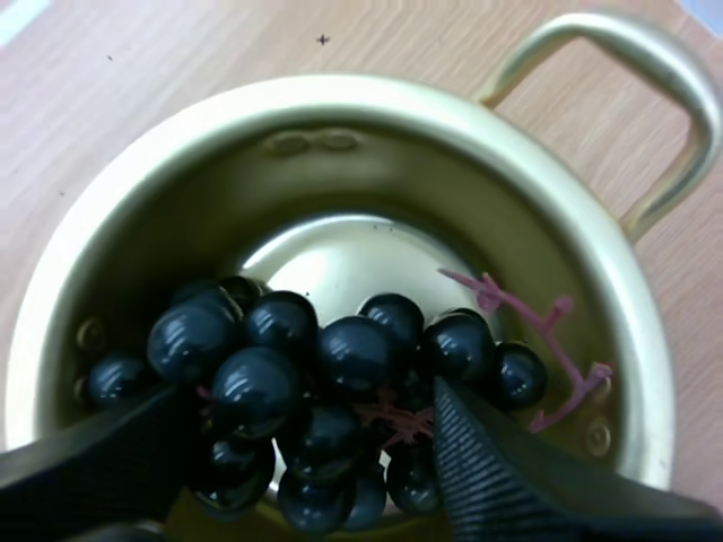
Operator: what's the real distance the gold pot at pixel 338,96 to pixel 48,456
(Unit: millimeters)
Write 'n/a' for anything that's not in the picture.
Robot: 95 millimetres
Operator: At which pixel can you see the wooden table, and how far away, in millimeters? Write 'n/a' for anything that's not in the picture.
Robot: 171,69, 188 millimetres
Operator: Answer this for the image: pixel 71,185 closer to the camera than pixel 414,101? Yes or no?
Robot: No
